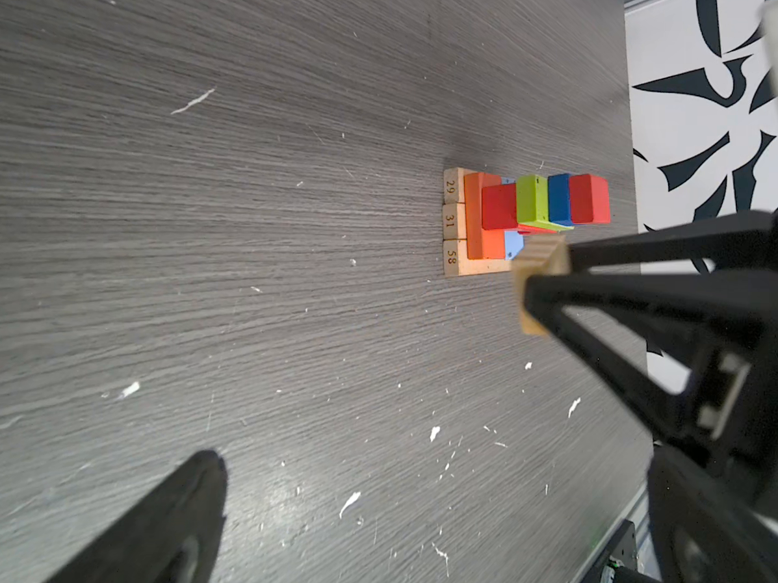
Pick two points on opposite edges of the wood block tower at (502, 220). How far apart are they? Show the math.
Physical size ≈ 11.3 cm
Edge pixels: (443, 222), (610, 218)
Apparent size = √((610 - 443)² + (222 - 218)²) = 167 px
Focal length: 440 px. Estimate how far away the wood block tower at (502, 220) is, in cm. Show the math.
Distance = focal length · physical size / apparent size = 440 · 11.3 / 167 = 29.8 cm
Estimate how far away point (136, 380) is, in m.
0.172
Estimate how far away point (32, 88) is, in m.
0.155
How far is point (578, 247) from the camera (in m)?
0.187
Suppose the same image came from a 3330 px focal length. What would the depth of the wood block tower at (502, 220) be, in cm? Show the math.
Distance = focal length · physical size / apparent size = 3330 · 11.3 / 167 = 225.3 cm
